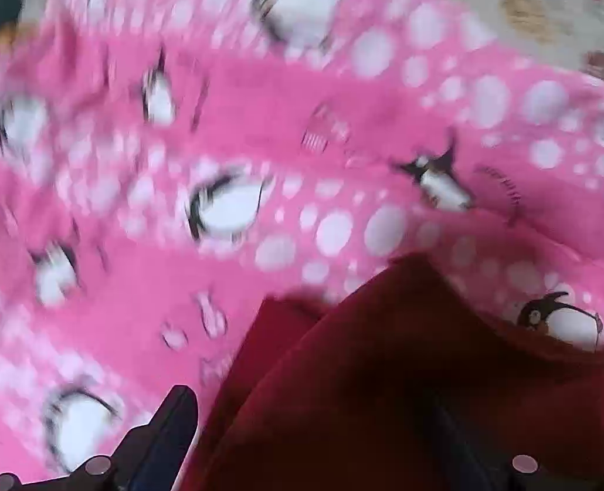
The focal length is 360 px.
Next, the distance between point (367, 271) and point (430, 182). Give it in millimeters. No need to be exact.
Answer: 59 millimetres
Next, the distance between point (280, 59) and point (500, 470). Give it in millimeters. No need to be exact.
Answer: 197 millimetres
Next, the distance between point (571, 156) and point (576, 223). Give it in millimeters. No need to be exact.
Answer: 35 millimetres
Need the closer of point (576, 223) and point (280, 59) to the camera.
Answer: point (576, 223)
